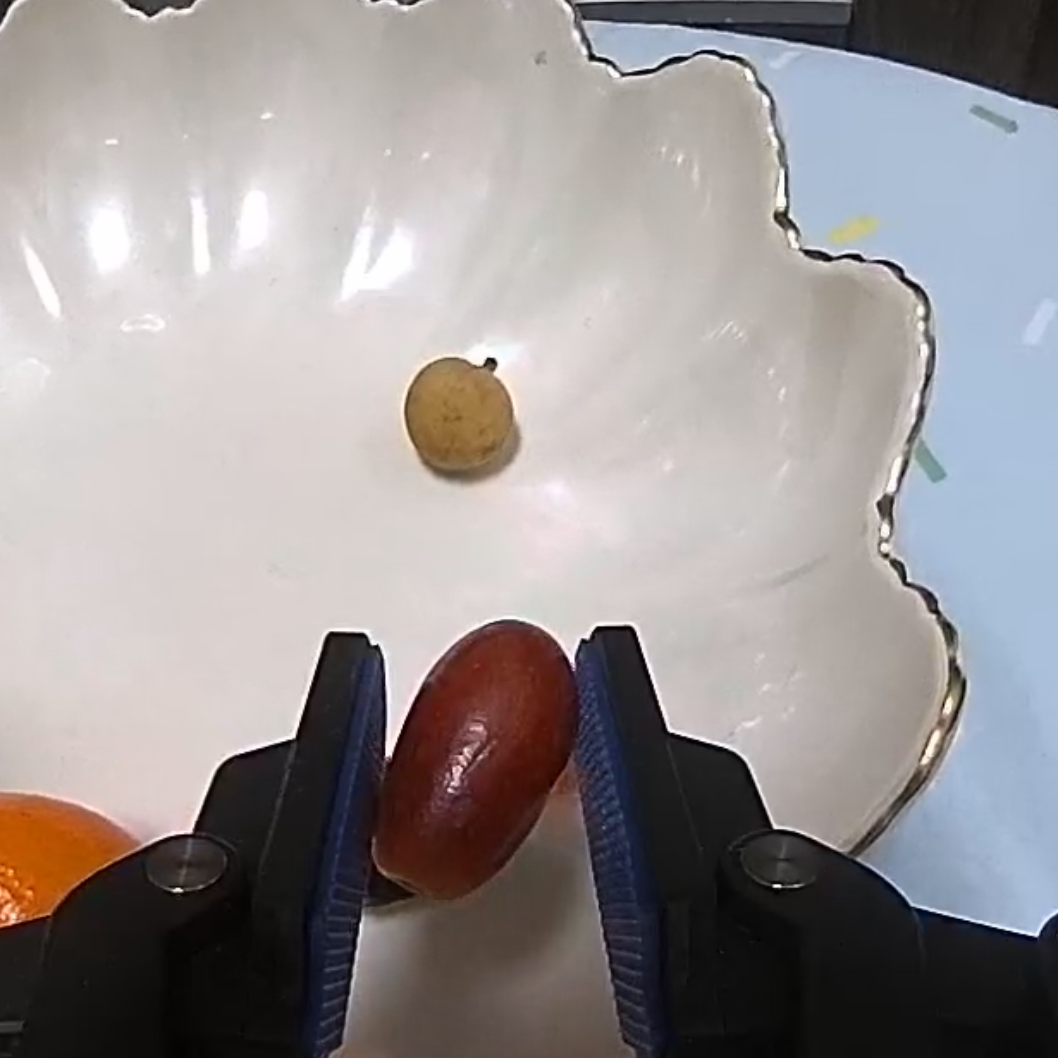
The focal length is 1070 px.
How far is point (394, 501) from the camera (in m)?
0.223
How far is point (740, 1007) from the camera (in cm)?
6.4
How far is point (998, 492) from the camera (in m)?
0.207
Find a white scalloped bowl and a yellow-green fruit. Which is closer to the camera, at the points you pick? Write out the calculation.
White scalloped bowl: at (43, 391), depth ≈ 25.0 cm
Yellow-green fruit: at (455, 406), depth ≈ 21.2 cm
Compare the depths: 21.2 < 25.0
Answer: yellow-green fruit
